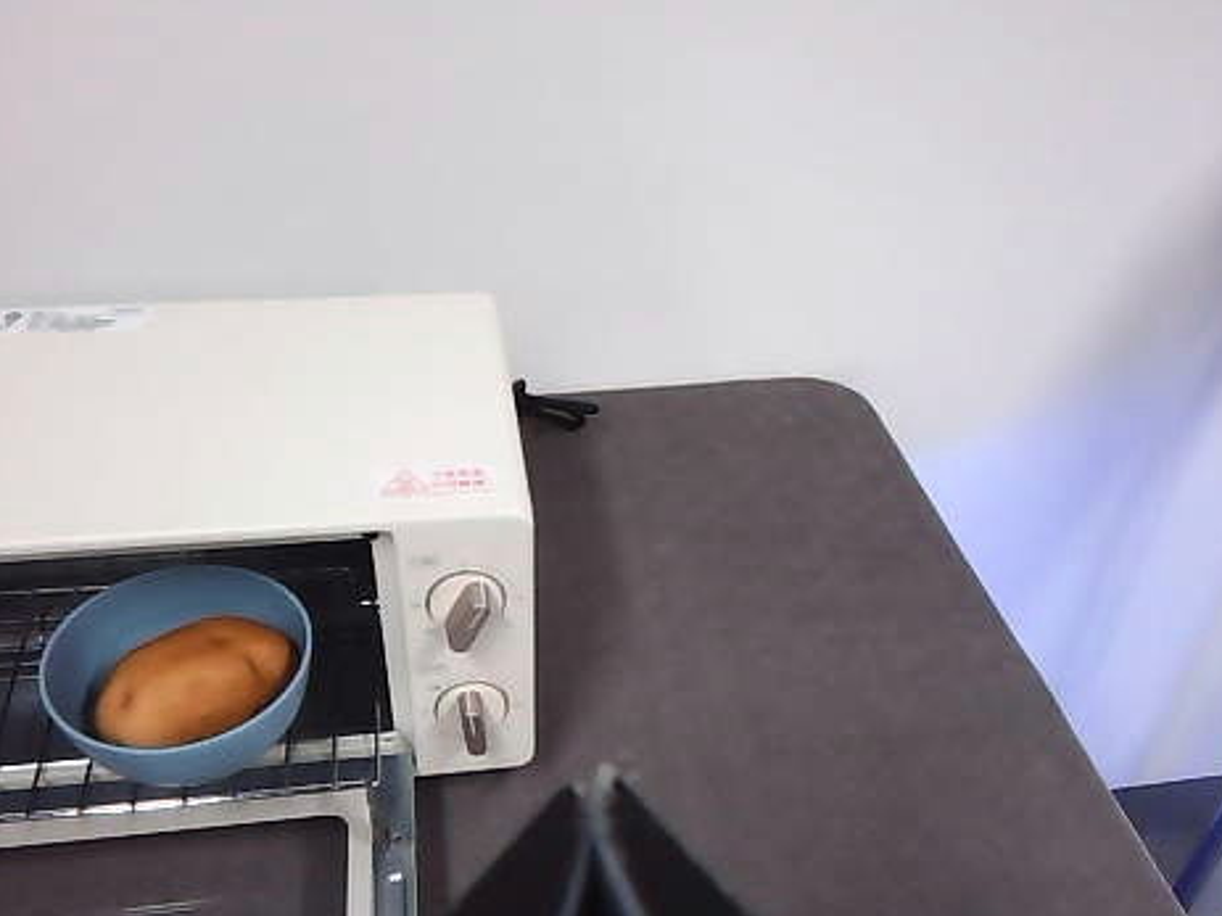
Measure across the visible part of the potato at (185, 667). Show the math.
Physical size ≈ 5.5 cm
Edges: (169, 631), (215, 735)
Apparent size = sqrt((215 - 169)^2 + (735 - 631)^2) = 114 px
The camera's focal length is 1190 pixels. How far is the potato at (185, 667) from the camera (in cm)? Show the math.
Depth = focal length * physical size / apparent size = 1190 * 5.5 / 114 = 57.4 cm
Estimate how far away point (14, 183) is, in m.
0.782
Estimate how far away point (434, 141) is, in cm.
81.5
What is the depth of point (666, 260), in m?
0.914
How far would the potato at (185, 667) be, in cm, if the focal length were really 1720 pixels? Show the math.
Depth = focal length * physical size / apparent size = 1720 * 5.5 / 114 = 83.0 cm
